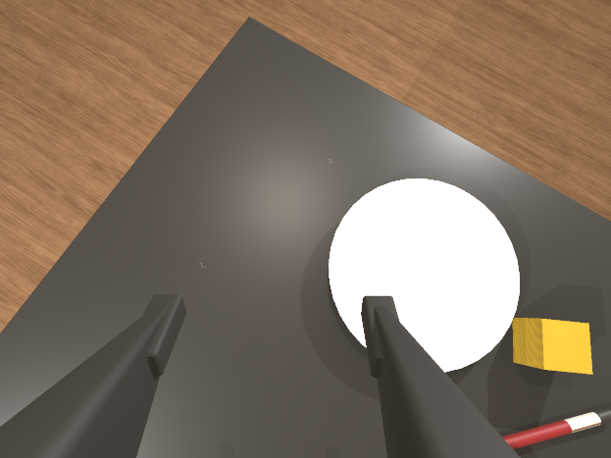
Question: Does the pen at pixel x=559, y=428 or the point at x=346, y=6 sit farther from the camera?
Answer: point at x=346, y=6

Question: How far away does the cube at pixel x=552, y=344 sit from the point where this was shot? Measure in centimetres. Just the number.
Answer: 25.6

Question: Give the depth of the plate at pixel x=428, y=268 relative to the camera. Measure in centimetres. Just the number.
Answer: 29.5

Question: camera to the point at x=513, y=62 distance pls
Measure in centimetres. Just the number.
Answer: 137.8

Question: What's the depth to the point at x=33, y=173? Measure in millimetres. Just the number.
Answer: 1187

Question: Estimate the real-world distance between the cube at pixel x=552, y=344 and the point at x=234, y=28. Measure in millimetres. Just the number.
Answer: 1437

